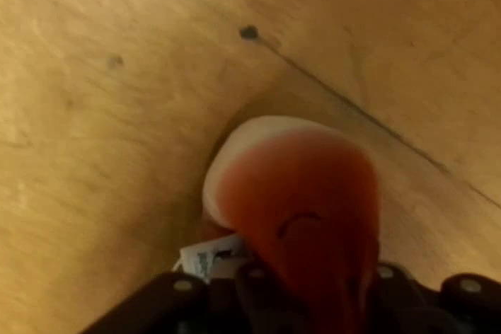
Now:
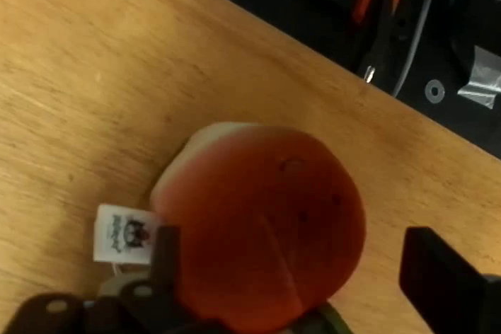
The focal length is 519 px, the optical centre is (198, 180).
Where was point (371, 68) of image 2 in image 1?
out of view
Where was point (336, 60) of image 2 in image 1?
out of view
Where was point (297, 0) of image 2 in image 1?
out of view
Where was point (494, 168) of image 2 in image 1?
out of view
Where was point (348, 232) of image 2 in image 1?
moved
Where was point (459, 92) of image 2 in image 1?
out of view
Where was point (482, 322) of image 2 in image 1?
on the gripper
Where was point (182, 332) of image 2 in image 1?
on the gripper
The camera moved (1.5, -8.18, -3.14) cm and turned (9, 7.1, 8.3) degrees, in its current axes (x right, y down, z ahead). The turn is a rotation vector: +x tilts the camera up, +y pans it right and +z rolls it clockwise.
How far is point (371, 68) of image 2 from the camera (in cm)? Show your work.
In image 1: out of view, so can't triangulate
Depth ≈ 36.7 cm
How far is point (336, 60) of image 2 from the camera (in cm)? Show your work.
In image 1: out of view, so can't triangulate
Depth ≈ 39.0 cm
